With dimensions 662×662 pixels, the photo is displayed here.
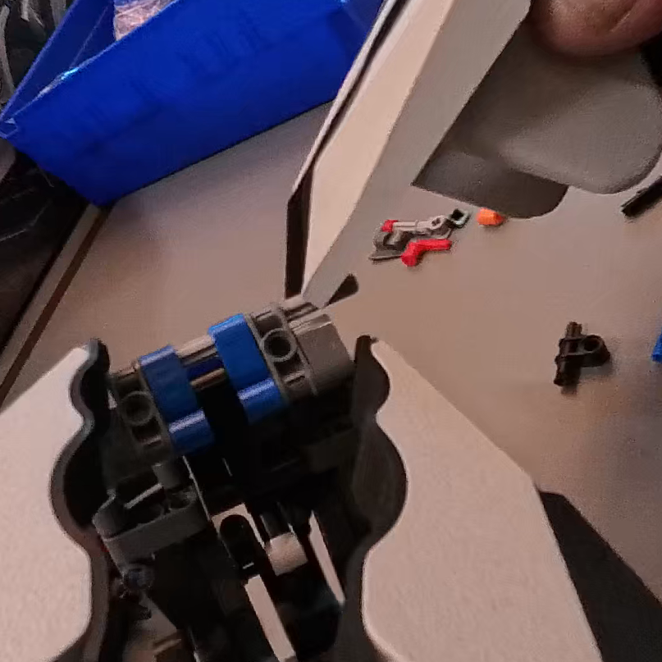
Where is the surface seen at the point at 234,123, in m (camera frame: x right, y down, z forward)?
(-0.071, -0.138, 0.471)

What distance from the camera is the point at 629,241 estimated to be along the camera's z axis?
260 mm

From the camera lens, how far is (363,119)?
0.440ft

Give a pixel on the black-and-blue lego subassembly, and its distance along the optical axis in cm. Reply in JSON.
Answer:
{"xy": [235, 445], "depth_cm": 13.4}

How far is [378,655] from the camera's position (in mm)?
67

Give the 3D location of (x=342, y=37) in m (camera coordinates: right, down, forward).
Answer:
(0.001, -0.162, 0.406)

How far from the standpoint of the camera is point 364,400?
0.130 m

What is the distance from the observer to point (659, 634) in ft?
0.243

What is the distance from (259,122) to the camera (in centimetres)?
46.9

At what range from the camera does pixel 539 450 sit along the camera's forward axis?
225mm

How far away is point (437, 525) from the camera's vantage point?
8.6cm
